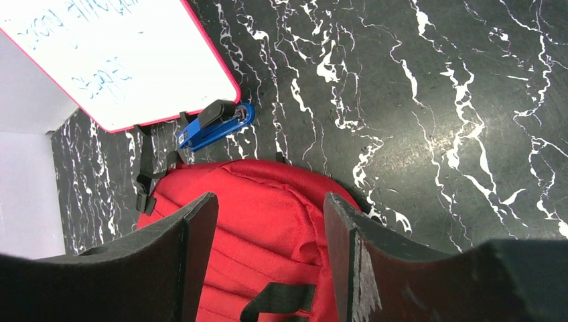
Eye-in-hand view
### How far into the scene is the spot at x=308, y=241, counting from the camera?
0.276 m

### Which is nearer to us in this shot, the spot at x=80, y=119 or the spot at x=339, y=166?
The spot at x=339, y=166

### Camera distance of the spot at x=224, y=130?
0.481 m

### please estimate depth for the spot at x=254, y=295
0.288 m

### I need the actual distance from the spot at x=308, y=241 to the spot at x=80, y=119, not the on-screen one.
0.792 m

